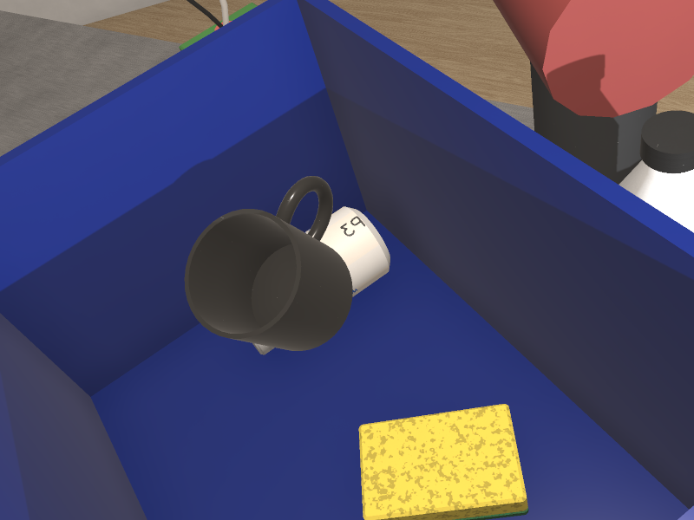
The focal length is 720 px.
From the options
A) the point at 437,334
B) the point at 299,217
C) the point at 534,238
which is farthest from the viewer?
the point at 299,217

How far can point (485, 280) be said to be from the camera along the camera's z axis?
49.3 cm

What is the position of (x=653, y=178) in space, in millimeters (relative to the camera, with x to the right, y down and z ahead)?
(151, -40, 355)

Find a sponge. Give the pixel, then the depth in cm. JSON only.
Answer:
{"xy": [442, 467], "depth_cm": 45.3}

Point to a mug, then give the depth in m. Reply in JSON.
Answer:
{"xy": [262, 276], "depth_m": 0.528}

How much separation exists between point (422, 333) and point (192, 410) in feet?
0.612

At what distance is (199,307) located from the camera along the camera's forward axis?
0.453m

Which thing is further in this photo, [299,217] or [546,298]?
[299,217]

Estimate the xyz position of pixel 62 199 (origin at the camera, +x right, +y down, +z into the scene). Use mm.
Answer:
(-187, -40, 474)

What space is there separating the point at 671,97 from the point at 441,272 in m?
1.449

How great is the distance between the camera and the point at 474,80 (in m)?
1.981

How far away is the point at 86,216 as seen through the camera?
0.491 metres

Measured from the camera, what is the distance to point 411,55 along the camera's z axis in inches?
16.02

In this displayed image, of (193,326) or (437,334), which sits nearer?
(437,334)

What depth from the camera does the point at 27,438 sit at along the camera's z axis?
0.387 metres

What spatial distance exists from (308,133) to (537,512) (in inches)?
12.35

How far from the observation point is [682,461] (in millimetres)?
397

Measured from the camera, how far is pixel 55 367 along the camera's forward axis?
1.784 feet

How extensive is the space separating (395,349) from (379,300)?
0.162 ft
